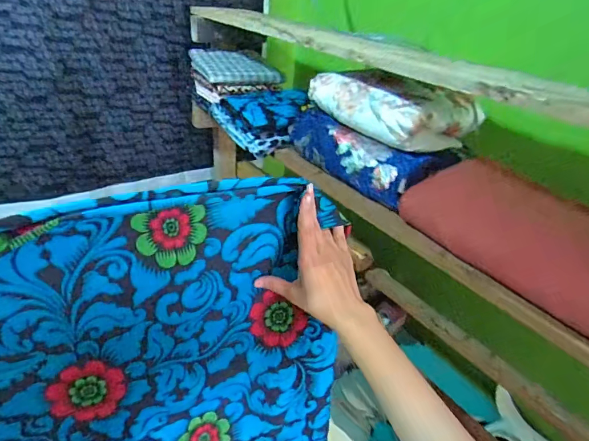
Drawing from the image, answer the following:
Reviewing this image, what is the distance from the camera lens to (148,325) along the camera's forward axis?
0.42 meters

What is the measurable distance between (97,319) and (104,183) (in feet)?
2.53

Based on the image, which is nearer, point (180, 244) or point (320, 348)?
point (180, 244)

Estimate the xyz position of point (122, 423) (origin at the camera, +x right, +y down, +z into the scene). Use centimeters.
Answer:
(-20.7, 24.5, 47.1)

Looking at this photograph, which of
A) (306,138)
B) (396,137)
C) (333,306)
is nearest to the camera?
(333,306)

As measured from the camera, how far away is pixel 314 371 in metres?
0.53

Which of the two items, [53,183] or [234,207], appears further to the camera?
[53,183]

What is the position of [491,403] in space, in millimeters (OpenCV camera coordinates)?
(429, 398, 850)

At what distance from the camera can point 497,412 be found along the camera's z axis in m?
0.84

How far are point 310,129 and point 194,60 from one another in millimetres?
394

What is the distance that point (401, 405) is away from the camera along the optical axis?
1.249 feet

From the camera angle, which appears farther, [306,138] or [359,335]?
[306,138]

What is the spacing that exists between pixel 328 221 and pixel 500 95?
235 mm

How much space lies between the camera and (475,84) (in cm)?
44.7

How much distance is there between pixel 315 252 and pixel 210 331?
0.17 meters

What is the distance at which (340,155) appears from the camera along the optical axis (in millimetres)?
666

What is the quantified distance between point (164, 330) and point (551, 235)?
426 millimetres

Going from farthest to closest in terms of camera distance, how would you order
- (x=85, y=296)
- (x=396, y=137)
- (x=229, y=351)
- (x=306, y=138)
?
1. (x=306, y=138)
2. (x=396, y=137)
3. (x=229, y=351)
4. (x=85, y=296)

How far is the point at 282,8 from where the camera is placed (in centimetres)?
105.9

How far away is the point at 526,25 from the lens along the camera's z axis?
58.2cm

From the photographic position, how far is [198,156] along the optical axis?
46.08 inches

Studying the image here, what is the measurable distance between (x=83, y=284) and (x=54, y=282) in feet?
0.08

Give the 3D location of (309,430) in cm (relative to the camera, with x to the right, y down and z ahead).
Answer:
(2.1, 30.6, 56.8)
